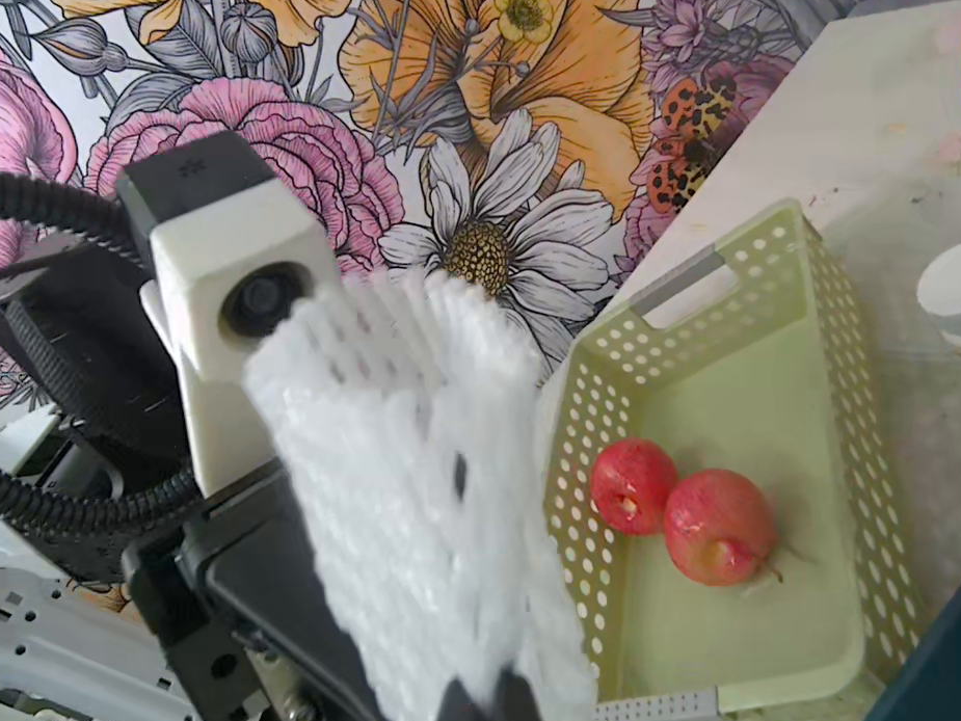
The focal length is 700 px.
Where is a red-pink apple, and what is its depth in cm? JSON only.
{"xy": [718, 510], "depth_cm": 39.0}
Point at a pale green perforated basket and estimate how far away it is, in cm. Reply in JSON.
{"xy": [780, 406], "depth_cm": 46.7}
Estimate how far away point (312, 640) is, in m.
0.15
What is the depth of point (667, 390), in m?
0.57
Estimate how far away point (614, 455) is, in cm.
47.5
